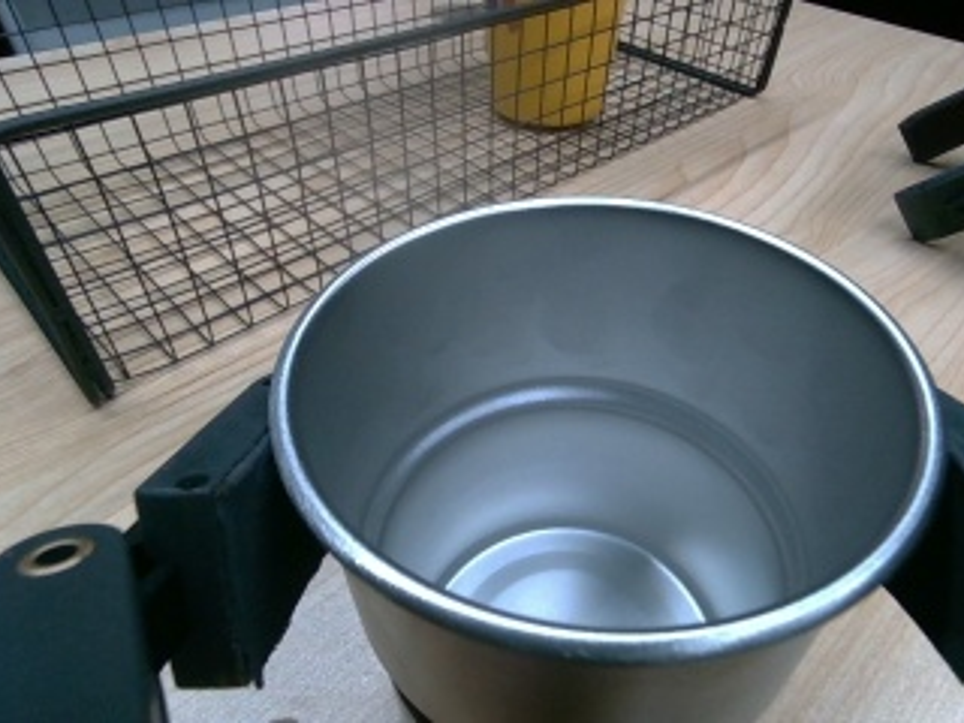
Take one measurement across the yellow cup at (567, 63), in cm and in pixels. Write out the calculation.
Real span ≈ 5.7 cm
Opposite edges: (492, 63), (610, 63)
Span in pixels = 610 − 492 = 118 px
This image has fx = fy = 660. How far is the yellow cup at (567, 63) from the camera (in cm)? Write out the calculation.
Distance = focal length × real span / span in pixels = 660 × 5.7 / 118 = 31.9 cm
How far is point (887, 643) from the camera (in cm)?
14.7
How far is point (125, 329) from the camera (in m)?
0.21
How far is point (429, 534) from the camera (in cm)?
11.6
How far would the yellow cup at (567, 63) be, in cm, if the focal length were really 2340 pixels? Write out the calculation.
Distance = focal length × real span / span in pixels = 2340 × 5.7 / 118 = 113.0 cm
